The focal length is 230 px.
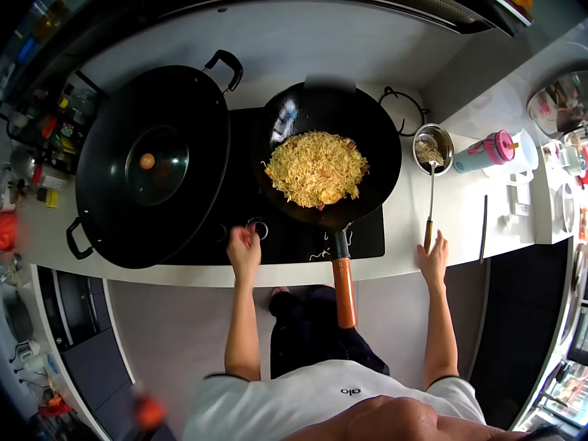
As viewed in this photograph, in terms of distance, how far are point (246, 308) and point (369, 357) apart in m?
0.37

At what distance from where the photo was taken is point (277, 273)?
1.792 feet

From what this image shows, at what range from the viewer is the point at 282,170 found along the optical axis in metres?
0.45

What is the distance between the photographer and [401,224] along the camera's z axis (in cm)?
57.1

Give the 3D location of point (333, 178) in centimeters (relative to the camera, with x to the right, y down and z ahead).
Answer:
(8.4, -9.0, 47.0)

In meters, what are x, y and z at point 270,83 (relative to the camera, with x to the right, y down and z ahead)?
(-0.054, -0.288, 0.414)

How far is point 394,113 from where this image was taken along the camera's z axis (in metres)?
0.58

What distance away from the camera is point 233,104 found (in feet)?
1.28

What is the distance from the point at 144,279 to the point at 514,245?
4.285ft

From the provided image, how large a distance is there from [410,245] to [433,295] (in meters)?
0.17

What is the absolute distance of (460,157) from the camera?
1.728 ft

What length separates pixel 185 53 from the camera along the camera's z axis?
374mm

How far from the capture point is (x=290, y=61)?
0.41 metres

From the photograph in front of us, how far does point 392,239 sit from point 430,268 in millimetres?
132

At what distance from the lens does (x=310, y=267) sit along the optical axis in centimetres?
56.3

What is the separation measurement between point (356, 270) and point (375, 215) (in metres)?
0.15

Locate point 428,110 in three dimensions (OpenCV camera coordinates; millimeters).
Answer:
(416, -346, 553)
